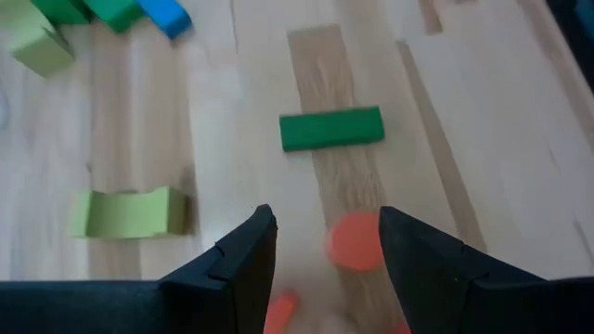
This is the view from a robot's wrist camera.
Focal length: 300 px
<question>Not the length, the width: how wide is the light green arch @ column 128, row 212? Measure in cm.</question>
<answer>Approximately 3.1 centimetres.</answer>
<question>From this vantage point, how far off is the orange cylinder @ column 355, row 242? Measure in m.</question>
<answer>I'd estimate 0.150 metres.</answer>
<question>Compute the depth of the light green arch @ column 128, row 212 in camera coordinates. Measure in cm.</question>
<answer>It's about 20.1 centimetres away.</answer>
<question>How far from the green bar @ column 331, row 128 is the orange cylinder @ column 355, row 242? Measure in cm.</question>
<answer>The distance is about 9.4 centimetres.</answer>
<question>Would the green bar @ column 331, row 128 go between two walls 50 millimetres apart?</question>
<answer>yes</answer>
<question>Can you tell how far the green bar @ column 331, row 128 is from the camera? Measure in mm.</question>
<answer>I'd say 217 millimetres.</answer>
